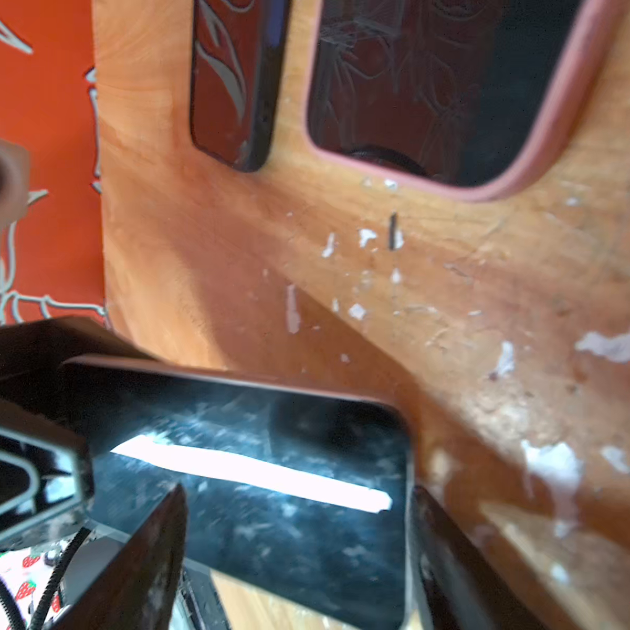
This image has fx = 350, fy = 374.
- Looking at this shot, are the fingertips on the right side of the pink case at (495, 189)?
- No.
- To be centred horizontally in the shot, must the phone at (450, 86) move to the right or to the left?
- Left.
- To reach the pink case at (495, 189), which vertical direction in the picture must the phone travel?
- Down.
